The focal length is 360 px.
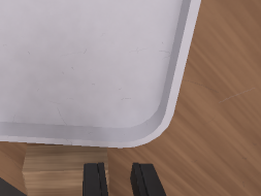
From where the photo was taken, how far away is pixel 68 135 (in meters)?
0.213

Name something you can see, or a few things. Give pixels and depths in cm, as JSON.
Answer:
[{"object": "tray", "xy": [57, 22], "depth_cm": 18.4}, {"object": "block", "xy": [59, 178], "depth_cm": 21.4}]

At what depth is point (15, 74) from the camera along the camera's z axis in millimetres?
198

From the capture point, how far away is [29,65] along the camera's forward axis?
0.643ft

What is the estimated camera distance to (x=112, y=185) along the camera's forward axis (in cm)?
25.8
